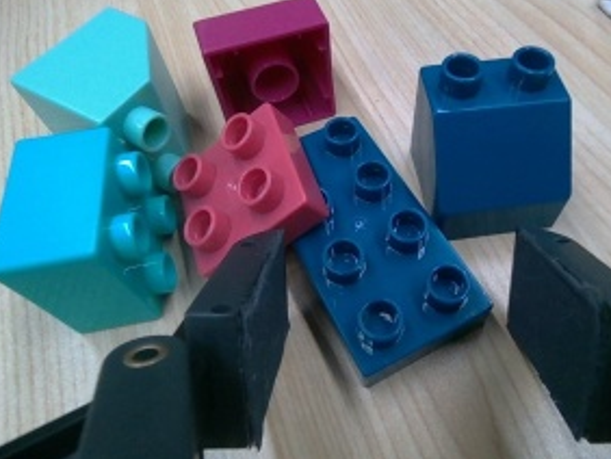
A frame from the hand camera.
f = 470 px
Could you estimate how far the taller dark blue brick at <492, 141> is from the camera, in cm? Close to 10.5 cm.
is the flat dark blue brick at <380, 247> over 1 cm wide Yes
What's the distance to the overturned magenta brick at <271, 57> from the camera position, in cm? The overturned magenta brick at <271, 57> sits about 12.0 cm away.
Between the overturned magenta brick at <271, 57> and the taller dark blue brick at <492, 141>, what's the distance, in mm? 59 mm
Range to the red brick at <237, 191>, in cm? The camera is 10.2 cm from the red brick at <237, 191>.
